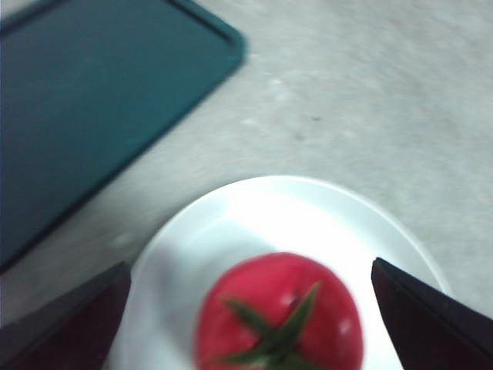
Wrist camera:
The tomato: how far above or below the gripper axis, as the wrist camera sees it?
3.4 centimetres down
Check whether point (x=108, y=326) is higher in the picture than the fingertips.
no
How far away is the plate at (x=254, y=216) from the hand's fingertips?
around 10.7 centimetres
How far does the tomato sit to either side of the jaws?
1.1 centimetres to the right
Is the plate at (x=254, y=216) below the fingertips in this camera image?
no
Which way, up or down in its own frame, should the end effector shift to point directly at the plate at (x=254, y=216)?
down
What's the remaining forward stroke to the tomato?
around 1.6 centimetres
